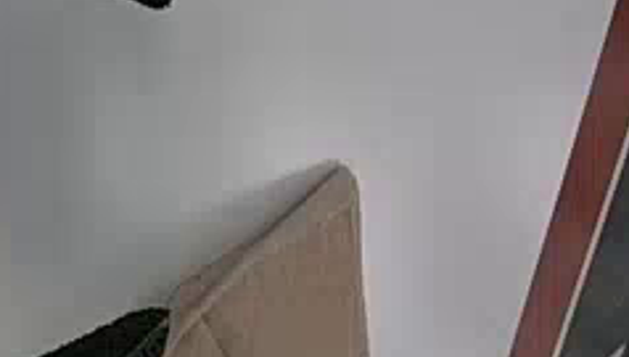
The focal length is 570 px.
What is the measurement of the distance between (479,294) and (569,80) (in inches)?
9.56

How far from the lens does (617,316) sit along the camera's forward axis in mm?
4186

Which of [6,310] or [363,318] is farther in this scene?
[363,318]

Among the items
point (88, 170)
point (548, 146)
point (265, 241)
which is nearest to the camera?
point (88, 170)

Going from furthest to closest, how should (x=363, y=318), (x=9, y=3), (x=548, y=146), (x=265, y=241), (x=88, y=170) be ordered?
(x=548, y=146) > (x=363, y=318) > (x=265, y=241) > (x=88, y=170) > (x=9, y=3)

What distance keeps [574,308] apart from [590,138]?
132.0 cm

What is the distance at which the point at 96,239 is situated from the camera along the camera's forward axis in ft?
1.035

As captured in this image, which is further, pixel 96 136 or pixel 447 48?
pixel 447 48

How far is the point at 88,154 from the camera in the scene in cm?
29.6

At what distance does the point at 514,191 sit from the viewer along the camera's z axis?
0.557m

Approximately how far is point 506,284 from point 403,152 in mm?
281

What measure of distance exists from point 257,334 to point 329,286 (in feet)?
0.199

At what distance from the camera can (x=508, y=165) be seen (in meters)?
0.530

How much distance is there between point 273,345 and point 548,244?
8.631ft

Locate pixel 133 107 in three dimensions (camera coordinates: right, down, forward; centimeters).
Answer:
(-8.8, -3.6, 29.8)

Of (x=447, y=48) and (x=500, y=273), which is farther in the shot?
(x=500, y=273)

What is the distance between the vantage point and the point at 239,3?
30.8cm

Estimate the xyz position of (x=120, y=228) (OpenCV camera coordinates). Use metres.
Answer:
(-0.100, 0.026, 0.321)

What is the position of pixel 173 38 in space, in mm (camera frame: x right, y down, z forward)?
(-69, -70, 296)

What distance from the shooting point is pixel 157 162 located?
1.045 feet

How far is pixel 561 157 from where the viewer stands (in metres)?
0.593

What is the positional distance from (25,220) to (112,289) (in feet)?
0.204

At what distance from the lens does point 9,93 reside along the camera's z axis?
10.41 inches
